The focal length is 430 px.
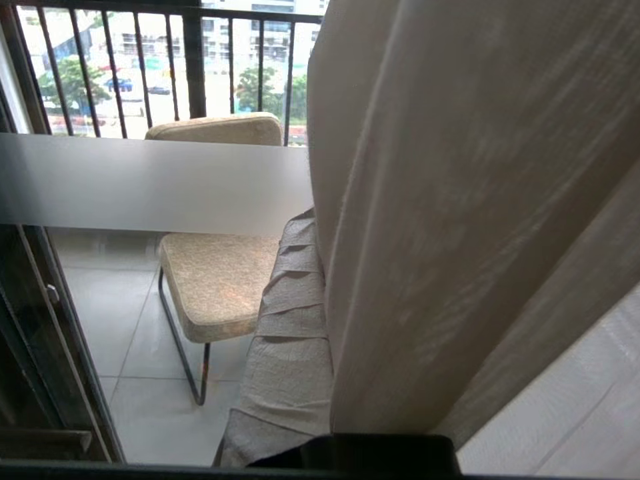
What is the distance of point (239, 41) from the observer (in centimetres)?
167.7

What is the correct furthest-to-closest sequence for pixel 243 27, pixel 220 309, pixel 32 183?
pixel 243 27, pixel 220 309, pixel 32 183

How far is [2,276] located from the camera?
0.339 metres

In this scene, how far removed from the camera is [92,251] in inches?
75.96

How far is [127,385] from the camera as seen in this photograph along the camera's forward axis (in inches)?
57.64

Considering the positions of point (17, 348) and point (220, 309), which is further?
point (220, 309)

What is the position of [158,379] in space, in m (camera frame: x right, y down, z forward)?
(-0.588, 0.510, 1.499)

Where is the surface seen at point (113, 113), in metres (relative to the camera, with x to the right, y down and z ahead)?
(-0.893, -0.545, 1.779)

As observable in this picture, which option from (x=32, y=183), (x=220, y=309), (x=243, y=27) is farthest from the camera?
(x=243, y=27)

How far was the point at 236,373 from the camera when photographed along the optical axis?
155.2cm

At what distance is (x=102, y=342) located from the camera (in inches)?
62.23

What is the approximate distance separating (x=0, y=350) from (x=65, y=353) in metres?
0.074

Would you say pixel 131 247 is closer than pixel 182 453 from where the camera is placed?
No

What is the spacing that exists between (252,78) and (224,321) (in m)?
1.051

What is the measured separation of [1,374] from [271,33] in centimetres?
160.7

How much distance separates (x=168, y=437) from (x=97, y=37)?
1520mm

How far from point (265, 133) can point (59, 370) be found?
1.267 metres

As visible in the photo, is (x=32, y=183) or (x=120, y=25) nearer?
(x=32, y=183)

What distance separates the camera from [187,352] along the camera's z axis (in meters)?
1.598

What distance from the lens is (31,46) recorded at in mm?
1600

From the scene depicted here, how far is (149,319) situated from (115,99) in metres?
0.939

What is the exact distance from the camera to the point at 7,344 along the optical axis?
0.353 metres

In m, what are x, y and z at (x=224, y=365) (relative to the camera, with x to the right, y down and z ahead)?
(-0.361, 0.474, 1.577)
